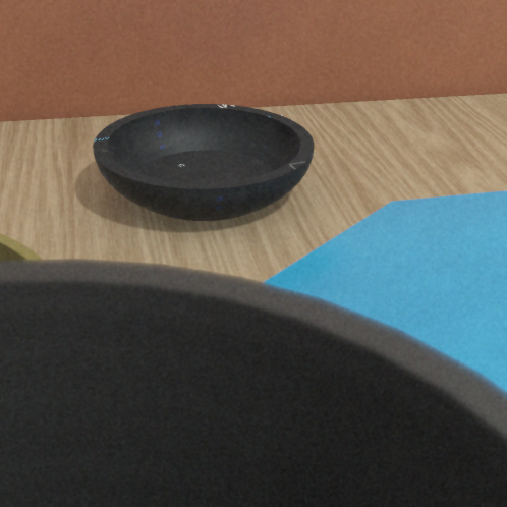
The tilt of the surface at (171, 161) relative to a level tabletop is 0°.
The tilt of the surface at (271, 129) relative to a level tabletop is 74°.
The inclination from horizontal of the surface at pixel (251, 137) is 56°.
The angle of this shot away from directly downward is 60°.
